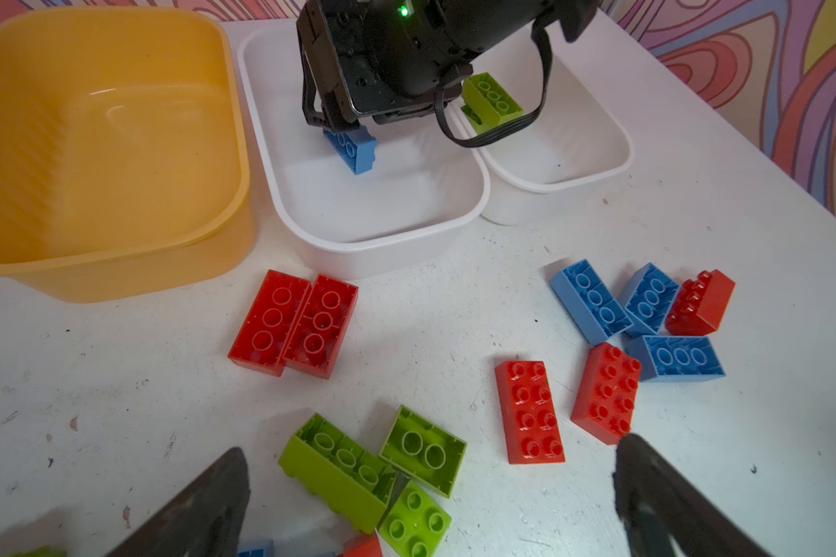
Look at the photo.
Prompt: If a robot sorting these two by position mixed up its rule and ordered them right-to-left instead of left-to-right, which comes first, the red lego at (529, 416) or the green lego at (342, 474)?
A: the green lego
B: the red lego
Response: B

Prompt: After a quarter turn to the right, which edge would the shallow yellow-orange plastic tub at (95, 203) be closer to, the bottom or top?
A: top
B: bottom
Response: A

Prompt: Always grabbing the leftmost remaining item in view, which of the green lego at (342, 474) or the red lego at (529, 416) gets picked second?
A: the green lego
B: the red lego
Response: B

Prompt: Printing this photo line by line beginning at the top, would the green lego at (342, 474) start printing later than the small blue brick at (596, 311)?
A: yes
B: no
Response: A

